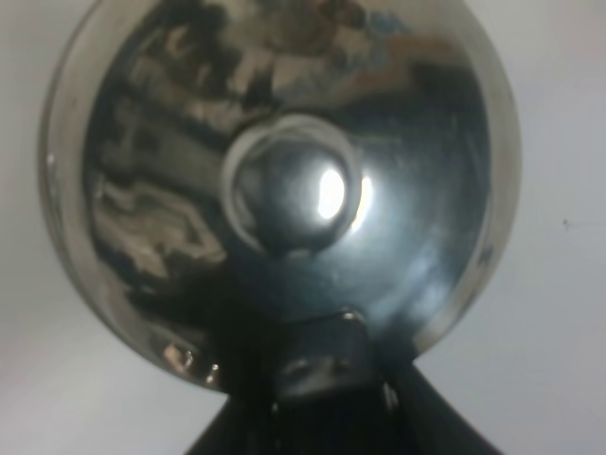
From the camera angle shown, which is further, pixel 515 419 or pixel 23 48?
pixel 515 419

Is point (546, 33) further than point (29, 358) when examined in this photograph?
Yes

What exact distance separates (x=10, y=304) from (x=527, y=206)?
0.230 meters

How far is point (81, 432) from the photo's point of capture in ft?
0.861

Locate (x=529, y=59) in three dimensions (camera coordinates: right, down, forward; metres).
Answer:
(0.108, -0.081, 0.280)

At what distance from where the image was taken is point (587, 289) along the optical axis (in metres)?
0.275

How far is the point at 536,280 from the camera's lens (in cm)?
28.6

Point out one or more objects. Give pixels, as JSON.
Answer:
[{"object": "teapot", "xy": [294, 190]}]

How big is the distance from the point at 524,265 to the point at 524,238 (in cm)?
1.4

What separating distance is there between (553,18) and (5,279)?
256mm

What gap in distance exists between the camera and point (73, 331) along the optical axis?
0.225 metres

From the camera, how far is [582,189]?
0.272m

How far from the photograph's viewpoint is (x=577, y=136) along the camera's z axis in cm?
27.1

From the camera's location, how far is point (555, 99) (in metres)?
0.274

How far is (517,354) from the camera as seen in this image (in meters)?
0.294

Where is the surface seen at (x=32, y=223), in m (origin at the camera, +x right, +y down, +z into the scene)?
(-0.087, -0.002, 0.186)

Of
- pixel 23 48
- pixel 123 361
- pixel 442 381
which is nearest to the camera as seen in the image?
pixel 23 48
